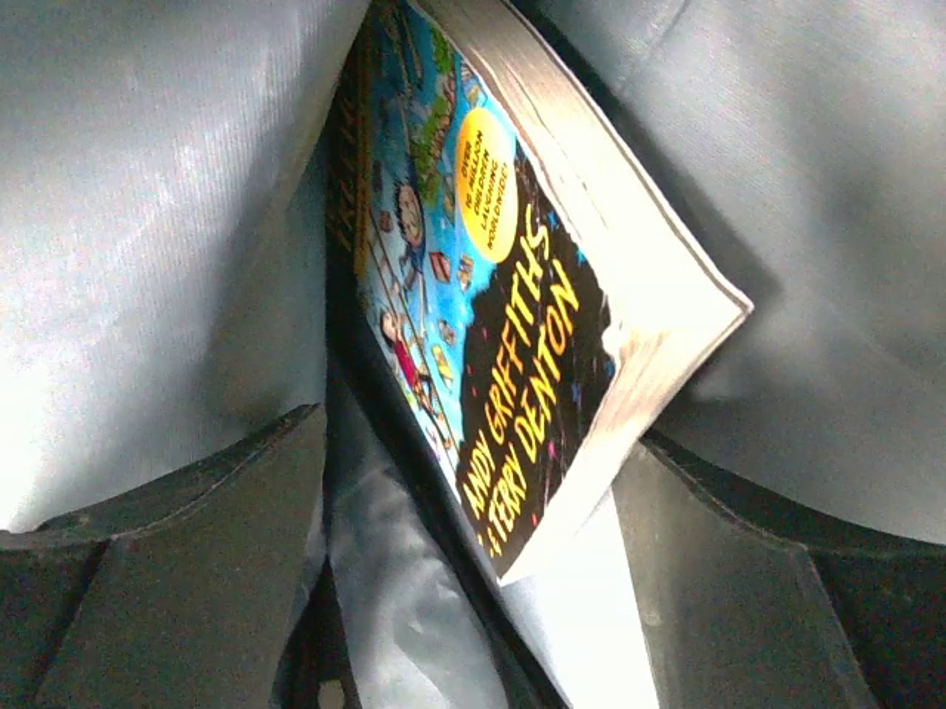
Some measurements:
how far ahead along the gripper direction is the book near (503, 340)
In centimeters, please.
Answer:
0.6 cm
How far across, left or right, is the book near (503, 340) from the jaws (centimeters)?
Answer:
right: 0.9 cm
